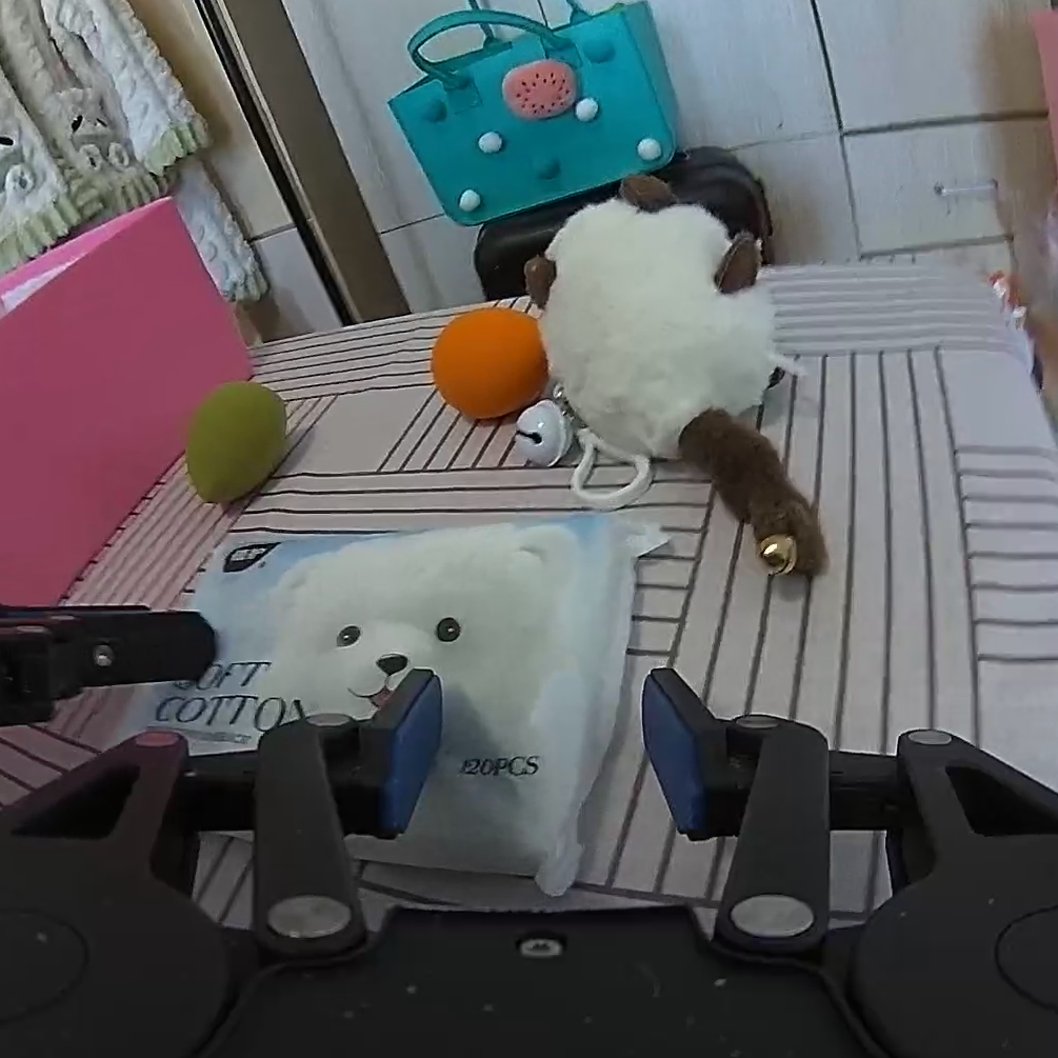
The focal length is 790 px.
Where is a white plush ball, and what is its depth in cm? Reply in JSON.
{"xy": [655, 343], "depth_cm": 20.4}
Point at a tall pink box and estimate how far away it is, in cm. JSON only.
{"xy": [24, 416], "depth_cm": 26.3}
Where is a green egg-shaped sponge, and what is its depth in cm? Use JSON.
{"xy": [234, 442], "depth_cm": 27.9}
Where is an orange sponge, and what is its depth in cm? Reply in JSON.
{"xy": [490, 363], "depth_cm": 25.8}
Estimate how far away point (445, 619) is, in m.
0.176
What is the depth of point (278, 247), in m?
1.259
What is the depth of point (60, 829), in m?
0.073
